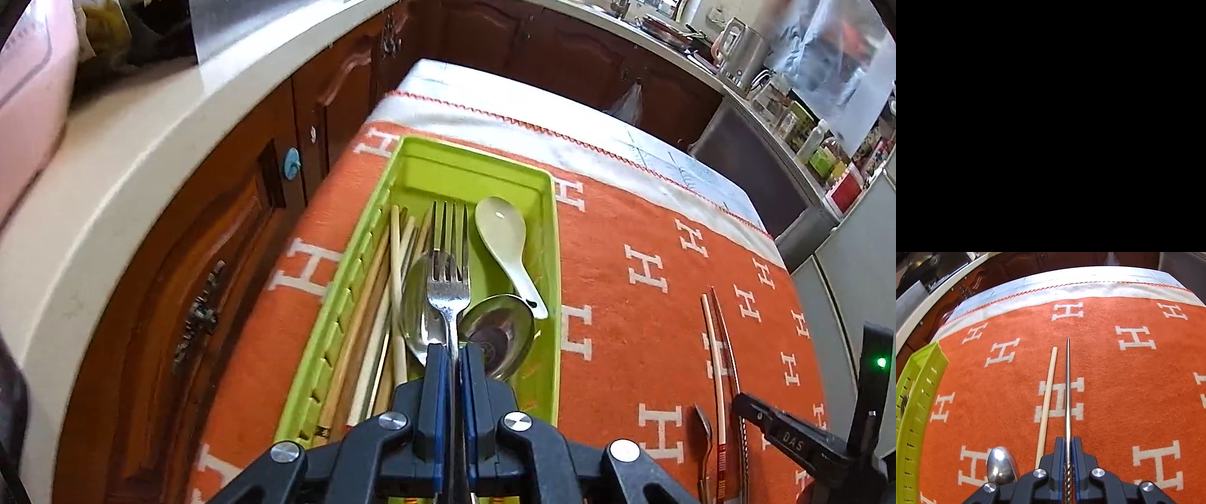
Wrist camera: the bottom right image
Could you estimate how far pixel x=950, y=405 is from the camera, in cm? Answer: 18.6 cm, roughly.
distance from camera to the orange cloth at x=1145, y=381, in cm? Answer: 13.7 cm.
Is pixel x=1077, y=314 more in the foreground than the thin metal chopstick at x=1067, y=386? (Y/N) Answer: N
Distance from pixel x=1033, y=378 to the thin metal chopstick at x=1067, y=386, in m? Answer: Roughly 0.041 m in a straight line.
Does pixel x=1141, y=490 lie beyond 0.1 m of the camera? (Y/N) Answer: N
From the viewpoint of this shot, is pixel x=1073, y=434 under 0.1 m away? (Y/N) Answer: N
